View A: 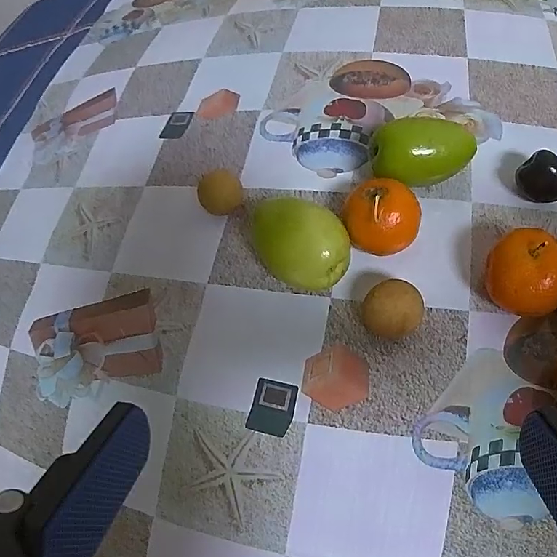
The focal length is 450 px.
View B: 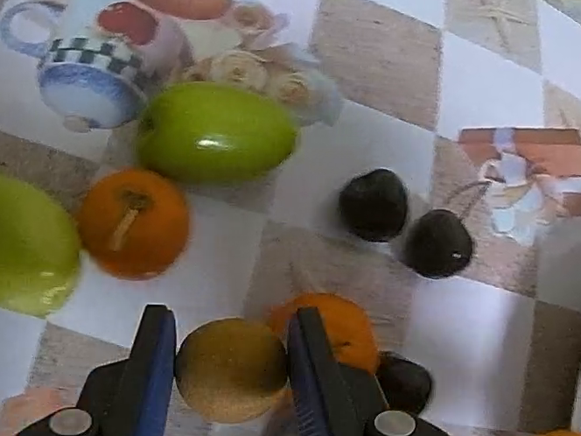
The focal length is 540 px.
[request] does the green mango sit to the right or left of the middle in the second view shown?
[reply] Left
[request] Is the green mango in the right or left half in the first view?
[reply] Right
